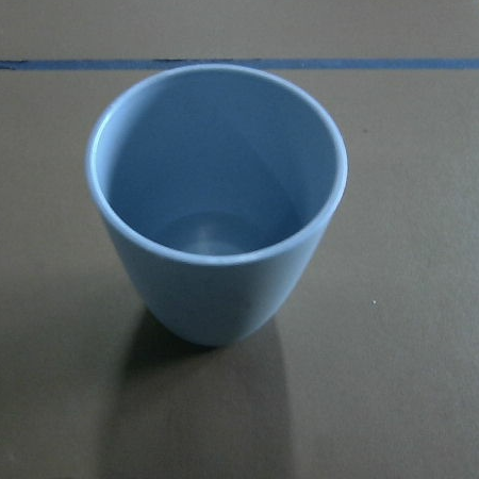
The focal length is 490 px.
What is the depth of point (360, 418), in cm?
20.5
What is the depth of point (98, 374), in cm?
21.9
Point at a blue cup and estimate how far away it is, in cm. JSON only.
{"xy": [216, 164], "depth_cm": 20.7}
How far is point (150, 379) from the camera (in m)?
0.22
